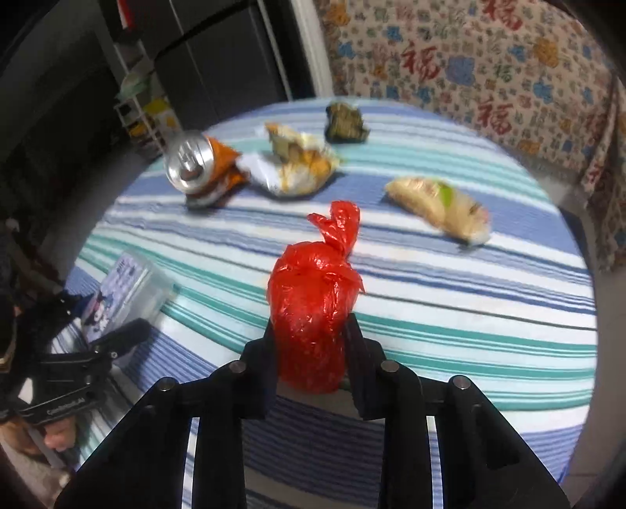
> What's the z-distance of the spot at pixel (191, 76) from the camera (mm)? Roughly is fine.
approx. 789 millimeters
> If I drew a straight line from the spot at pixel (111, 343) to the spot at pixel (191, 76), how long would it be (mm)? Roughly is fine.
approx. 1213 millimeters
> From the knotted red plastic bag at (313, 309), how far is the yellowish wrapper at (438, 207) (mm)? Roughly is fine.
approx. 121 millimeters
> If I'm looking through this camera, how far away is the small dark wrapper at (346, 123) (mm)? Roughly is fine.
approx. 242 millimeters
> Q: distance between the small dark wrapper at (346, 123) and the spot at pixel (160, 153) (mm)? Roughly is fine.
approx. 1945 millimeters
> If I'm looking through this camera, how far away is the spot at pixel (157, 92) (mm)? Roughly is fine.
approx. 1131 millimeters
